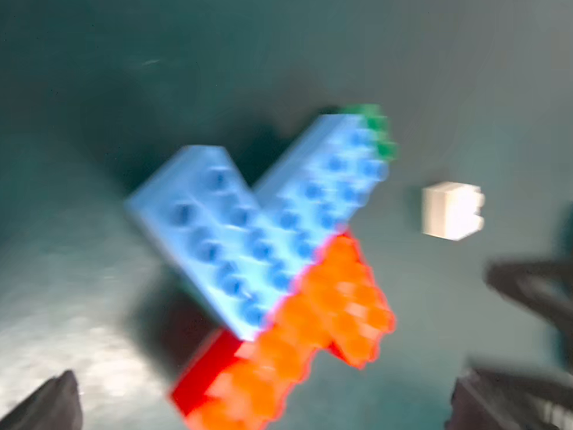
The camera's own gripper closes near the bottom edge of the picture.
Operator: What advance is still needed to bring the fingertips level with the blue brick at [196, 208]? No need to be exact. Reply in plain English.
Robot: The blue brick at [196, 208] is 5 centimetres ahead.
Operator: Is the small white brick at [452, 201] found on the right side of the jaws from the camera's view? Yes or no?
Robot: Yes.
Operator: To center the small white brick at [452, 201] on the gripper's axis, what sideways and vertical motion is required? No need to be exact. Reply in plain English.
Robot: Shift 13 centimetres right and 4 centimetres down.
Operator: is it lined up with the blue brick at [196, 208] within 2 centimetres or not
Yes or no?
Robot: No.
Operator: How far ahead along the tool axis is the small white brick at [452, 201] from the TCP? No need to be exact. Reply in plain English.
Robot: Around 17 centimetres to go.
